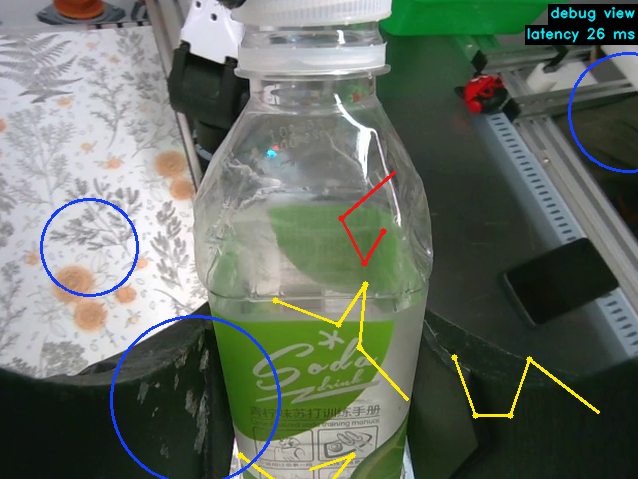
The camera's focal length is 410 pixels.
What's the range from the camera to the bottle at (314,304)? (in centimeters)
8.4
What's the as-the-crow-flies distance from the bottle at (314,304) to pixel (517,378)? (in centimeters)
3.9
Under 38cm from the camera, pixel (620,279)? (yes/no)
No
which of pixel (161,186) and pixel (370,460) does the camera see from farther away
pixel (161,186)
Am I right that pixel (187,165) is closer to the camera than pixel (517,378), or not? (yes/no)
No
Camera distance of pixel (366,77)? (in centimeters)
8.2
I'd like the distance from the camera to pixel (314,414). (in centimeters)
9.6
